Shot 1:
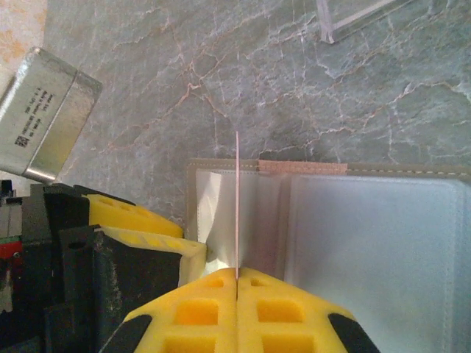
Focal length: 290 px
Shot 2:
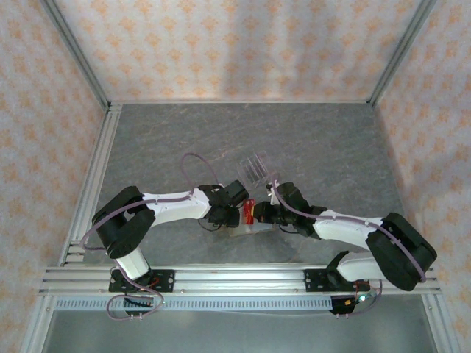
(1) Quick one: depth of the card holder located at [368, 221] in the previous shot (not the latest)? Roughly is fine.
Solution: 11 centimeters
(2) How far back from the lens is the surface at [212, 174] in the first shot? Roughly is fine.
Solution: 17 centimeters
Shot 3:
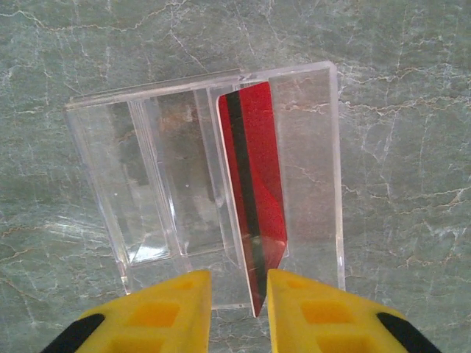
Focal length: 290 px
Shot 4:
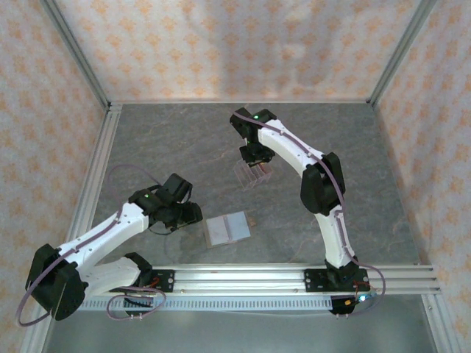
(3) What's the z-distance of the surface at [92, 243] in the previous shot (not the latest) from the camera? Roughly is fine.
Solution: 18 centimeters
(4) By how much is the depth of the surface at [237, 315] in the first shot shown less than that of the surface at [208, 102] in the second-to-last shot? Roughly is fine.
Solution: 9 centimeters
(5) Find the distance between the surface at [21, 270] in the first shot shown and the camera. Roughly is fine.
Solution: 10 centimeters
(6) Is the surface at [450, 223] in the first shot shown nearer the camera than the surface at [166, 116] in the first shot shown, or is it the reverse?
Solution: The surface at [450, 223] in the first shot shown
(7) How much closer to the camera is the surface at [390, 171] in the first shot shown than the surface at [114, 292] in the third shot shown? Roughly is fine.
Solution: 8 centimeters
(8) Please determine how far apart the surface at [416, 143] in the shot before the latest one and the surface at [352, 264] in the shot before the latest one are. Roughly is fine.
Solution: 9 centimeters
